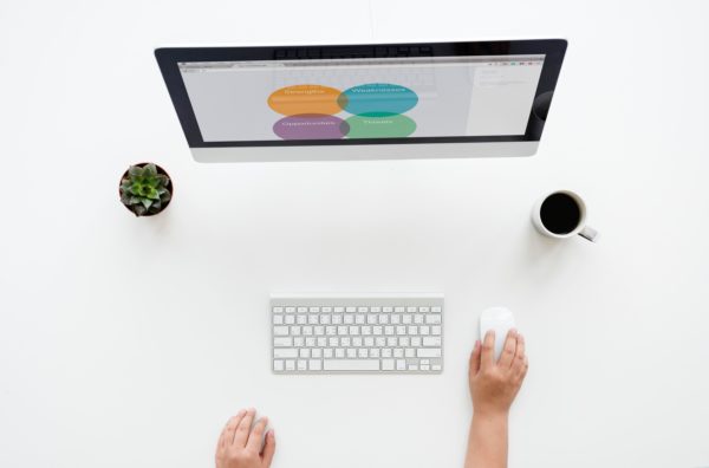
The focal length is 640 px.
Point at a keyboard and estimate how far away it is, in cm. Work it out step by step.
Pixel: (357, 333)
Edges: (272, 332), (442, 333)
Size in the image = sqrt((442 - 272)**2 + (333 - 332)**2) = 170 px
True size ~ 30.6 cm
Depth = focal length * true size / size in the image = 640 * 30.6 / 170 = 115.2 cm
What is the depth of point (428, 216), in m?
1.164
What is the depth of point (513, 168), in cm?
115.3
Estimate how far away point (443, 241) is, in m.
1.162
